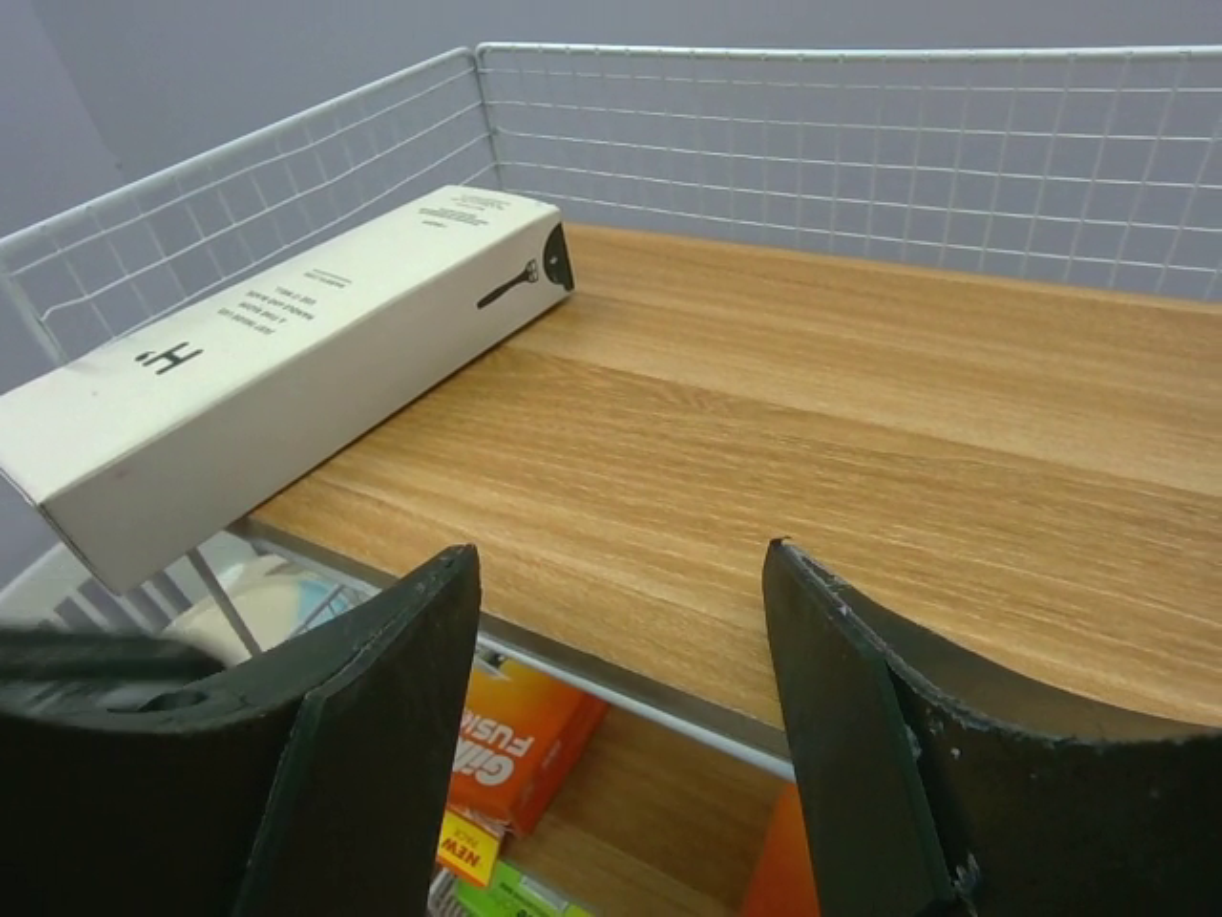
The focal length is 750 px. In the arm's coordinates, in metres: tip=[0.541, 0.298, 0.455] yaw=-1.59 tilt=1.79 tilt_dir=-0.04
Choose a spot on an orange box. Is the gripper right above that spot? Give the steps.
Orange box: at (783, 883)
Where the gripper would land: (628, 611)
Error right in the image ≈ 0.035 m
Error up in the image ≈ 0.005 m, after correcting for the viewing angle (in raw pixels, the point is below the landing spot)
Image right, in the arm's axes = (cos(yaw), sin(yaw)) = (cos(-1.59), sin(-1.59)) = (-0.019, -1.000)
Image up, in the arm's axes = (-sin(yaw), cos(yaw)) = (1.000, -0.019)
Move = error right × image right + error up × image up = 0.035 × (-0.019, -1.000) + 0.005 × (1.000, -0.019) = (0.004, -0.035) m
New position = tip + move = (0.541, 0.298) + (0.004, -0.035) = (0.545, 0.263) m
Length of the move = √(0.004² + (-0.035)²) = 0.035 m
Lined up (within 0.02 m)? 0.035 ≥ 0.02, so no
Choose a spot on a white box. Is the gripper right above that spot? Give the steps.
White box: at (159, 438)
Where the gripper would land: (628, 611)
Error right in the image ≈ -0.103 m
Error up in the image ≈ 0.030 m
Image right, in the arm's axes = (cos(yaw), sin(yaw)) = (cos(-1.59), sin(-1.59)) = (-0.019, -1.000)
Image up, in the arm's axes = (-sin(yaw), cos(yaw)) = (1.000, -0.019)
Move = error right × image right + error up × image up = -0.103 × (-0.019, -1.000) + 0.030 × (1.000, -0.019) = (0.032, 0.102) m
New position = tip + move = (0.541, 0.298) + (0.032, 0.102) = (0.573, 0.400) m
Length of the move = √(0.032² + 0.102²) = 0.107 m
Lined up (within 0.02 m)? 0.107 ≥ 0.02, so no
